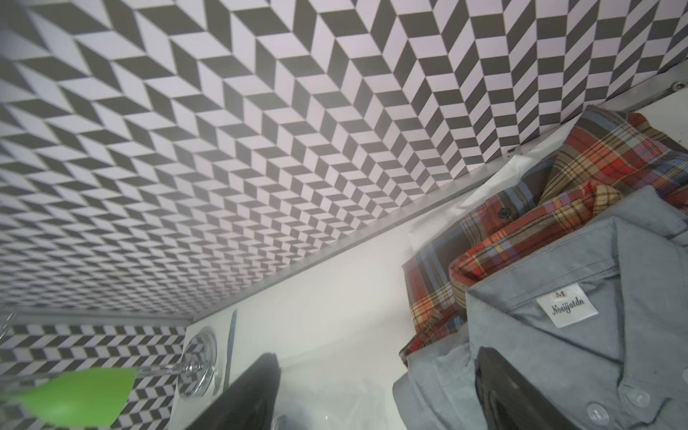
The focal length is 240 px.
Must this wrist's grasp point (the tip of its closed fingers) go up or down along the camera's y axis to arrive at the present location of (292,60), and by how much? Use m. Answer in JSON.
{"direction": "up", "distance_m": 0.182}

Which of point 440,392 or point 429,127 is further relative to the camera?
point 429,127

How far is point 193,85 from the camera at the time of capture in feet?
0.715

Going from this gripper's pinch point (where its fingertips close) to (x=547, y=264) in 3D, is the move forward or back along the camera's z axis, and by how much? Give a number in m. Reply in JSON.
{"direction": "forward", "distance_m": 0.099}

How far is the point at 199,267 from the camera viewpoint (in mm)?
505

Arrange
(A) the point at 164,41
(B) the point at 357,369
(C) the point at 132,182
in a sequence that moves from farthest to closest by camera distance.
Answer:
(B) the point at 357,369 > (C) the point at 132,182 > (A) the point at 164,41

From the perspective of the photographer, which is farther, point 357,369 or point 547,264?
point 357,369

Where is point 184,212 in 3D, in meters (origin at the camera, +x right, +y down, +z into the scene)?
(-0.243, -0.009, 0.361)

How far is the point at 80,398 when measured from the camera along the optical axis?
0.400m

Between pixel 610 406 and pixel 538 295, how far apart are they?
74 mm

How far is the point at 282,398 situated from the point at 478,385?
0.441m

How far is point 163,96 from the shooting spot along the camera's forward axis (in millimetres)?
221

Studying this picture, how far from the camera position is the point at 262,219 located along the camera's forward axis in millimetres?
408

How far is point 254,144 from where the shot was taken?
0.932 feet

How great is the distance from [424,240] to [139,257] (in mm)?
507

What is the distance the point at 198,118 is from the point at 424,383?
1.055ft

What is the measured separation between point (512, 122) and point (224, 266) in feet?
1.835

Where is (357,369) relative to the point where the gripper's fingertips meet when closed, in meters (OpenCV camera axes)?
(0.011, 0.160, 0.267)

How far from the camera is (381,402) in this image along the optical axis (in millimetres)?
328

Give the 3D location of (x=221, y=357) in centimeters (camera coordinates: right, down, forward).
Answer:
(-30.1, 31.1, 57.9)

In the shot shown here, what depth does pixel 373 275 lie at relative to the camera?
16.07 inches

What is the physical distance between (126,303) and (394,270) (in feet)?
2.207

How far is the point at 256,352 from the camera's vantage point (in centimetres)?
51.2

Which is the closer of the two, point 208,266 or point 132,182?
point 132,182

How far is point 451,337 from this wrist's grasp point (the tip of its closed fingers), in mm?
160

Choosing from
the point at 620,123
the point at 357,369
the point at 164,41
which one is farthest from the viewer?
the point at 357,369

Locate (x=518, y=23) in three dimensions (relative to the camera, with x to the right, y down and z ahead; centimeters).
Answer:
(15.7, -16.6, 21.9)
